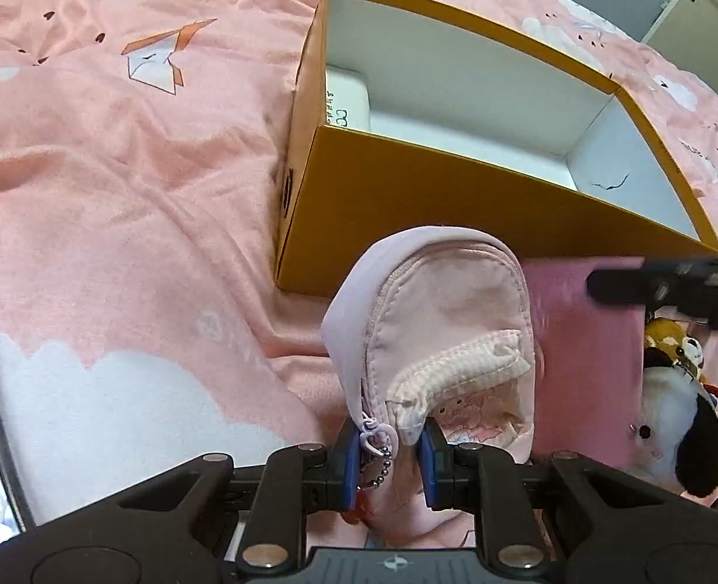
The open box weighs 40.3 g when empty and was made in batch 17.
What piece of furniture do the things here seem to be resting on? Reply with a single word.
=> Bed
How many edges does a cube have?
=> 12 edges
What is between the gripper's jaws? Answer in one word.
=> Pouch
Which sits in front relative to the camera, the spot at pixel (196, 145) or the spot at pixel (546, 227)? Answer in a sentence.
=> The nearer one is the spot at pixel (546, 227).
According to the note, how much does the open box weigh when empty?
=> 40.3 g
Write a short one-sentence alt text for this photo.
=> A gripper holds a small pink backpack-shaped pouch in front of an open box on a pink patterned blanket.
